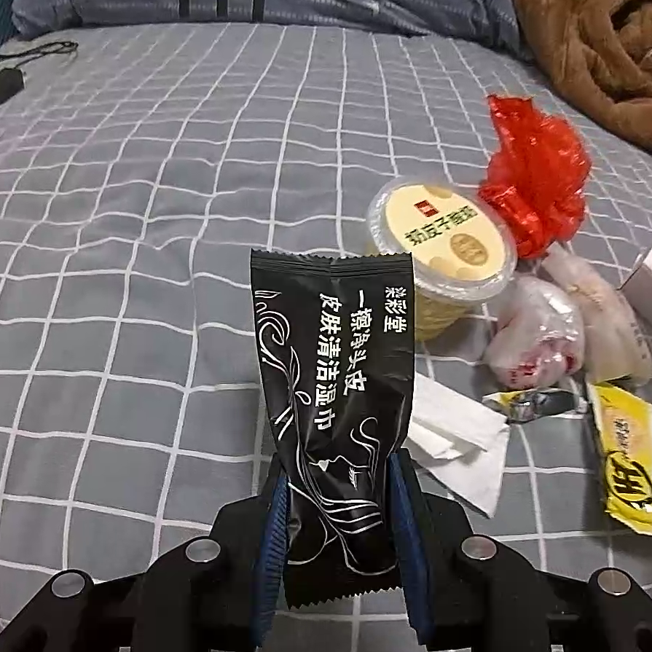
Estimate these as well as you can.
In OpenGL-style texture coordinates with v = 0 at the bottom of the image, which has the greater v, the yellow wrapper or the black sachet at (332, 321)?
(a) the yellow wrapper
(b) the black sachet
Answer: b
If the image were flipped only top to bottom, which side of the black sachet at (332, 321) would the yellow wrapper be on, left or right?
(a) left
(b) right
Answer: b
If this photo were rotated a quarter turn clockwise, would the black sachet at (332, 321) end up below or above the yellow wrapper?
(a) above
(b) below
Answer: a
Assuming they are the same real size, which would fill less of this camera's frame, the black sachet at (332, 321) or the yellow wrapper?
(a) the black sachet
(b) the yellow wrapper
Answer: b
